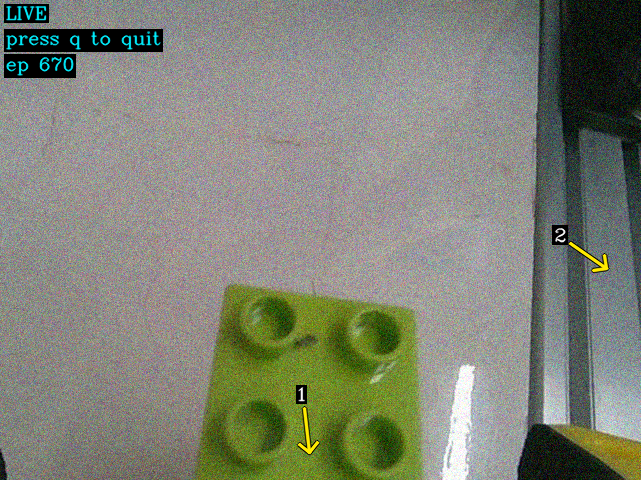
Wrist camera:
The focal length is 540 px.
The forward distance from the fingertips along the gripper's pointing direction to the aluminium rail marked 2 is 0.136 m.
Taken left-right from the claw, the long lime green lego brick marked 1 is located 0.007 m to the right.
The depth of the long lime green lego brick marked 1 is 0.075 m.
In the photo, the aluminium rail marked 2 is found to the right of the gripper.
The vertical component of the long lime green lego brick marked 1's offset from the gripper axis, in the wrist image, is 0.015 m up.
